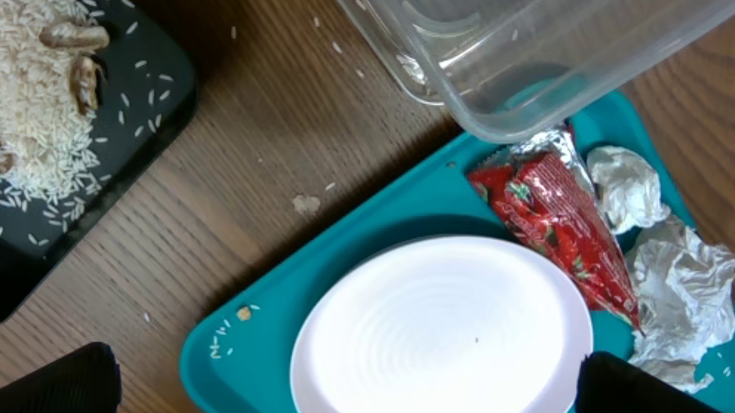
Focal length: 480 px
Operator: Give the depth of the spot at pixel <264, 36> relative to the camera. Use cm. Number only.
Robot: 23.4
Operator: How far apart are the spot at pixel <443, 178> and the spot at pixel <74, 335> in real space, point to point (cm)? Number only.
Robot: 24.2
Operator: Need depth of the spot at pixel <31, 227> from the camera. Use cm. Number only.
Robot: 25.6
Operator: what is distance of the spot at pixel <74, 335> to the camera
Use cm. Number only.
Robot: 28.8
